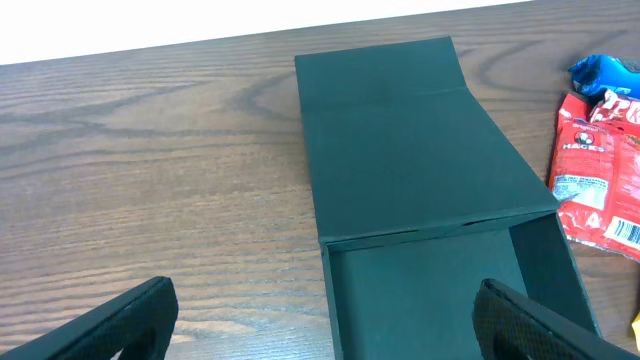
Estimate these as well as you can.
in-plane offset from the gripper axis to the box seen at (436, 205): Right 0.096 metres, down 0.067 metres.
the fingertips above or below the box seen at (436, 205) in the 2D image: Below.
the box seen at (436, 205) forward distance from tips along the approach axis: 0.165 metres.
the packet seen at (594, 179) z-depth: 0.321 metres.
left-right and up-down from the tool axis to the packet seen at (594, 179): Right 0.272 metres, down 0.068 metres.
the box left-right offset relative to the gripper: Right 0.096 metres.
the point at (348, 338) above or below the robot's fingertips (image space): Below.
